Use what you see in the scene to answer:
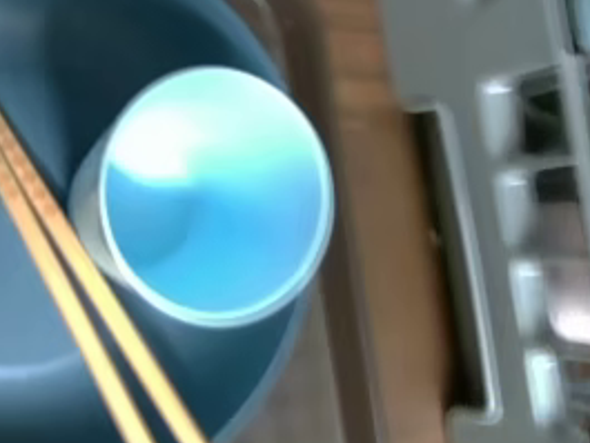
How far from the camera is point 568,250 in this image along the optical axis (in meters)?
0.303

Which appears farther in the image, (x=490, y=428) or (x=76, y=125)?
(x=490, y=428)

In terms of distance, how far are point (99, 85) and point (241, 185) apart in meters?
0.073

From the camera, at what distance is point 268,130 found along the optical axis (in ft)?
0.791

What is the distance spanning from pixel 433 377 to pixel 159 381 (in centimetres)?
17.0

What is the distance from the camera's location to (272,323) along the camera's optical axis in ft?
0.904

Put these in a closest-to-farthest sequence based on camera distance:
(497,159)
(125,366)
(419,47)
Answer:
(125,366)
(497,159)
(419,47)

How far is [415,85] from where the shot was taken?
1.153 feet

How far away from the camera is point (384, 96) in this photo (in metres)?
0.363

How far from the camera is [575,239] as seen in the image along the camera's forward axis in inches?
11.83

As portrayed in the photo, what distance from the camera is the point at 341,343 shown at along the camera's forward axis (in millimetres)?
336

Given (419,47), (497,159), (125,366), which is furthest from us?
(419,47)

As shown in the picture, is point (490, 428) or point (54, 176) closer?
point (54, 176)

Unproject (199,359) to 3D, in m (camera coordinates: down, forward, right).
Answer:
(0.053, 0.281, -0.037)

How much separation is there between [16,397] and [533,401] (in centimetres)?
21.4

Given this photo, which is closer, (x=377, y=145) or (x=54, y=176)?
(x=54, y=176)

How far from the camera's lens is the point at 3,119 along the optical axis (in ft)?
0.843

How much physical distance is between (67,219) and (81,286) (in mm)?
26

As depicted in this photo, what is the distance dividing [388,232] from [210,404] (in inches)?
5.33

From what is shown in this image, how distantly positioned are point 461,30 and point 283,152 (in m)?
0.127

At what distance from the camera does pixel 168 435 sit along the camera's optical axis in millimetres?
250

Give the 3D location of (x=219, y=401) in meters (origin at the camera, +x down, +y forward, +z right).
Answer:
(0.065, 0.265, -0.028)

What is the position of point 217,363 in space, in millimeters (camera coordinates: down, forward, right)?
(54, 276, -30)
